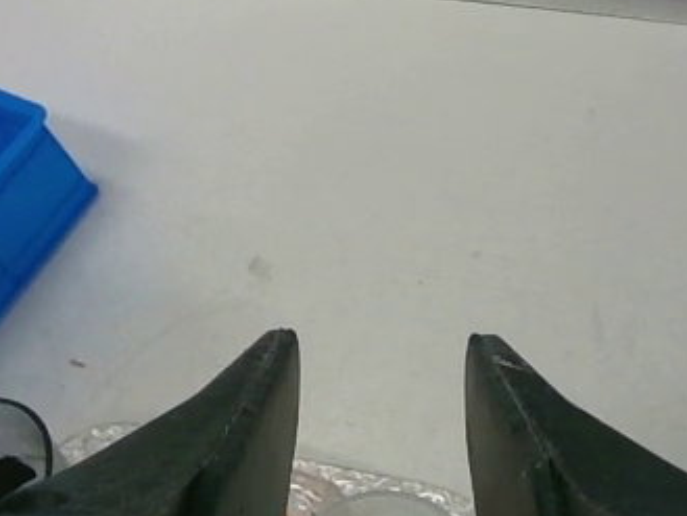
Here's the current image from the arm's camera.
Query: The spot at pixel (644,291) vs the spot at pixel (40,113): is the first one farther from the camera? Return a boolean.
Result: false
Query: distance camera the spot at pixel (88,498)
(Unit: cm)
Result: 7.6 cm
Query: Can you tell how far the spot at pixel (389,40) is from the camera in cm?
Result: 61.9 cm
